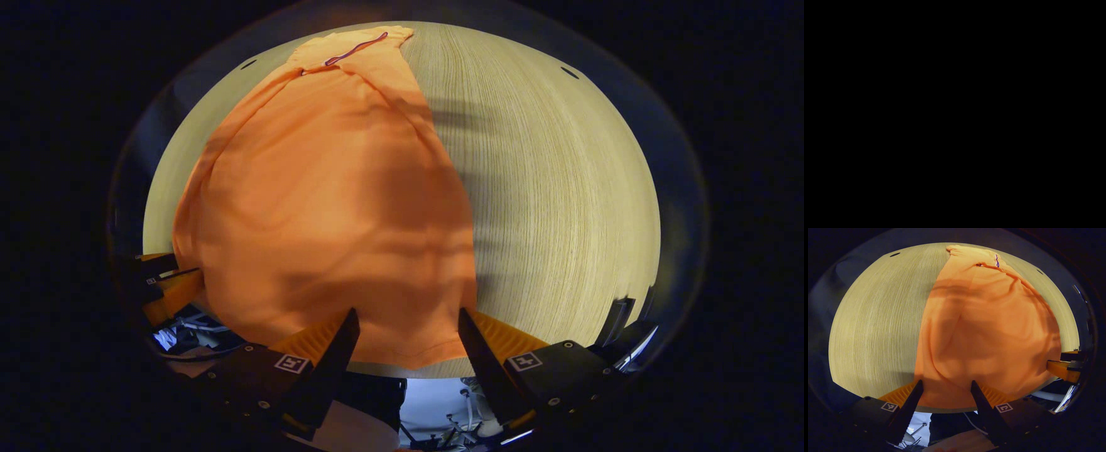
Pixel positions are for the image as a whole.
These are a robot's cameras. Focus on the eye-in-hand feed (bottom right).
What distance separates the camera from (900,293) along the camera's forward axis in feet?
0.58

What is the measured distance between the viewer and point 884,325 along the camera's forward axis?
0.526 ft

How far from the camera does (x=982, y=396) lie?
102 mm

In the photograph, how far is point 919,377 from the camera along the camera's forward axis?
0.489 feet

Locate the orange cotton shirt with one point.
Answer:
[990,333]

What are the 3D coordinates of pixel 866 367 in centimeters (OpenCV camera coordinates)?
(-19.0, 6.8, 13.7)

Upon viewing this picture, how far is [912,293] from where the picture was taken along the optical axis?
18.0 centimetres

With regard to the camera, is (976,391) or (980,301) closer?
(976,391)

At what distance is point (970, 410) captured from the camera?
148 millimetres

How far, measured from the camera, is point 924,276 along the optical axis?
7.66 inches

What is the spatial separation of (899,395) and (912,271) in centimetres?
32.4

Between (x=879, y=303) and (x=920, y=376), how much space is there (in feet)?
0.69

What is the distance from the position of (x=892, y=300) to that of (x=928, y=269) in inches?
5.65

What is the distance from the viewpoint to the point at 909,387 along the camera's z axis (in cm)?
11.4

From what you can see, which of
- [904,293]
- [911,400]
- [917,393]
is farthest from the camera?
[904,293]

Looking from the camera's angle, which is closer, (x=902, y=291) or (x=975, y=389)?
(x=975, y=389)

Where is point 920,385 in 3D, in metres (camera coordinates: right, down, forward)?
(-0.057, 0.082, 0.135)

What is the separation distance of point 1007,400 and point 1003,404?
0.02 m
